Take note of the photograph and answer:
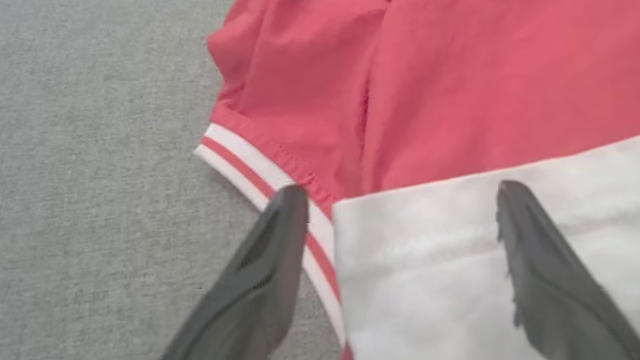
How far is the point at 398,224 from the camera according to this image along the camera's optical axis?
0.113 metres

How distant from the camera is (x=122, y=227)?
167mm

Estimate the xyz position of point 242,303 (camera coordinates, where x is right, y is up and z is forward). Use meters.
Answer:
(-0.011, -0.019, 0.080)

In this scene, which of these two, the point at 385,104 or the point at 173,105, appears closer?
the point at 385,104

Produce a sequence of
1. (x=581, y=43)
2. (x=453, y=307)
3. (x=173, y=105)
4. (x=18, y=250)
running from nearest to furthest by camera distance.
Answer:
(x=453, y=307) → (x=581, y=43) → (x=18, y=250) → (x=173, y=105)

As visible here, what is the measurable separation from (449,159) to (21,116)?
0.161 m

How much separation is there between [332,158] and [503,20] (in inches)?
2.83

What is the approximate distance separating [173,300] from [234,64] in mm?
81

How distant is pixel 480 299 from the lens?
105 mm

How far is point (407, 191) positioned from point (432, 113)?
41 mm

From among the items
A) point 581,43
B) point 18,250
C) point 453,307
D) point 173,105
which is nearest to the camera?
point 453,307

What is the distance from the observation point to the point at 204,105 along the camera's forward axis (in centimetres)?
20.0

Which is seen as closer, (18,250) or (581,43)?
(581,43)

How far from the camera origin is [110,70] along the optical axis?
8.51 inches

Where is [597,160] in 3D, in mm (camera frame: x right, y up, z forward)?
(67, 4, 113)

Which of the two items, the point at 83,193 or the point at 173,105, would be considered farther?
the point at 173,105

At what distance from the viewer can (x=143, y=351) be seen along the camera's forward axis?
14.4 cm

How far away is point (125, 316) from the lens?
150 mm

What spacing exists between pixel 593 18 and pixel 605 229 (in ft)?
0.253

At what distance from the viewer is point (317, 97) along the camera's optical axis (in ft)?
0.567

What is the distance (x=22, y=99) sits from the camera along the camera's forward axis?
0.684 ft

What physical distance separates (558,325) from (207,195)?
0.406 ft

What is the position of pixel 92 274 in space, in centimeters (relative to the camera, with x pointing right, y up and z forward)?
(-6.5, -2.7, 15.9)
